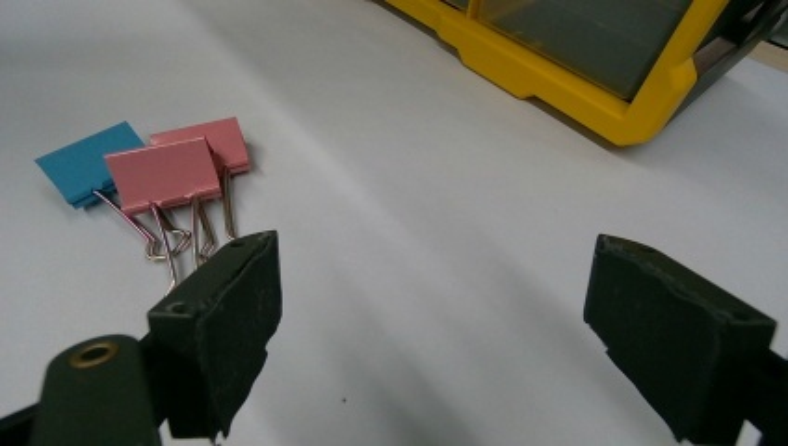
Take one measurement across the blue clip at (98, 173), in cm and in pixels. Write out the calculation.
Real span ≈ 2.9 cm
Endpoints: (83, 138), (107, 194)
Span in the image = √((107 − 83)² + (194 − 138)²) = 61 px
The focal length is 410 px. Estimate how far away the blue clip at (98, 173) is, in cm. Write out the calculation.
Distance from the camera = focal length × real span / span in the image = 410 × 2.9 / 61 = 19.5 cm
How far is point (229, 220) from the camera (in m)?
0.187
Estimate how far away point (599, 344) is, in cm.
15.9
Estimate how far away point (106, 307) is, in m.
0.162
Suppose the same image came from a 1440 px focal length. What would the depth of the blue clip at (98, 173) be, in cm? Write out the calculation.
Distance from the camera = focal length × real span / span in the image = 1440 × 2.9 / 61 = 68.5 cm
